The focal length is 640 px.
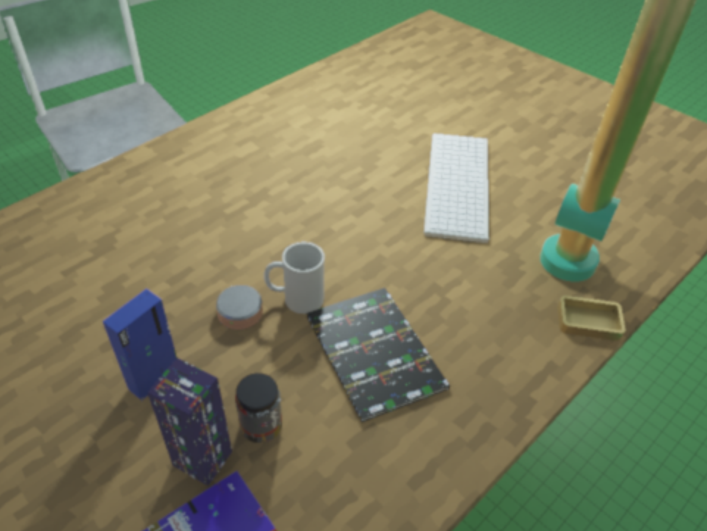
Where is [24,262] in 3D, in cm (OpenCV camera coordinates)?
(-66.6, -0.6, 125.3)

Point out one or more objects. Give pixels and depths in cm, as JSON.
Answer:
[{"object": "can", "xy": [240, 306], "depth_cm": 115.1}, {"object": "mug", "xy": [300, 283], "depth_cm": 113.1}, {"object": "book", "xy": [377, 353], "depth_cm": 112.2}, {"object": "tray", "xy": [591, 318], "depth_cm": 120.9}]

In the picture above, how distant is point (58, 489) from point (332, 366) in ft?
1.54

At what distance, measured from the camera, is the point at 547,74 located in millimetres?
1831

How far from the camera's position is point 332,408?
41.55 inches

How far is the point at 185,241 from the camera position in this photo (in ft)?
4.30

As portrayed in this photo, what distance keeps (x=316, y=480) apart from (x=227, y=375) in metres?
0.24

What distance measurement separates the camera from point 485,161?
1516 millimetres

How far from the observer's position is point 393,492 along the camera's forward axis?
37.87 inches

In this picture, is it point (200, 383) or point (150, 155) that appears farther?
point (150, 155)

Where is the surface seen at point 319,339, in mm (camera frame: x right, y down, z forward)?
(-61, 132, 1147)

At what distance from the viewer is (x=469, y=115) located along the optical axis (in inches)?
65.89

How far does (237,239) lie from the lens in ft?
4.34

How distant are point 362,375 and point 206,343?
28.5 centimetres

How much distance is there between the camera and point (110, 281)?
122.7 centimetres

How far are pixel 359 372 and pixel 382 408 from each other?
77 millimetres

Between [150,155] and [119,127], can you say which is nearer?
[150,155]
